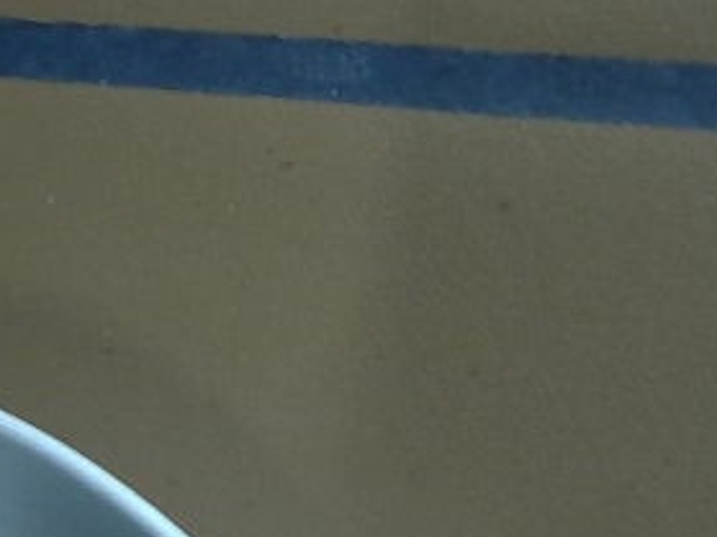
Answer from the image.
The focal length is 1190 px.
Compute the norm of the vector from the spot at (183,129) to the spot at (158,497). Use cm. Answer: Around 5.8 centimeters
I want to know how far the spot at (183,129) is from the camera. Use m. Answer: Around 0.189 meters
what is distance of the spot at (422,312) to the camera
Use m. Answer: Around 0.180 meters
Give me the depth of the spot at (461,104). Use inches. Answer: Around 7.2 inches
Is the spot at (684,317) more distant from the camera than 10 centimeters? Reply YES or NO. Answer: YES
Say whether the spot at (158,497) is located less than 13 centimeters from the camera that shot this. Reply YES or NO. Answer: NO
